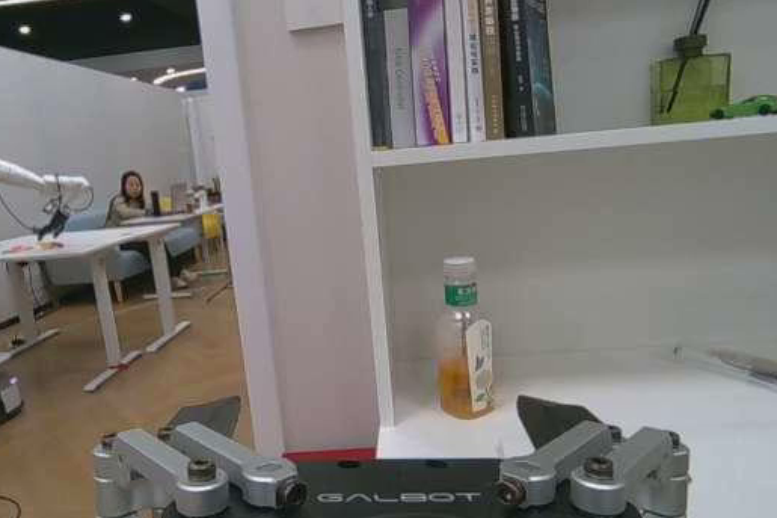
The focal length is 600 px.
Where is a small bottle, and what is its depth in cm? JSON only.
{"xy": [465, 376], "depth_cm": 74.5}
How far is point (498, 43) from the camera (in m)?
0.690
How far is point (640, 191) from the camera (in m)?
0.894
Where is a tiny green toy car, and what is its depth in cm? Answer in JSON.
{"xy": [764, 104], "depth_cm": 63.1}
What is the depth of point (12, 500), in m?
2.133
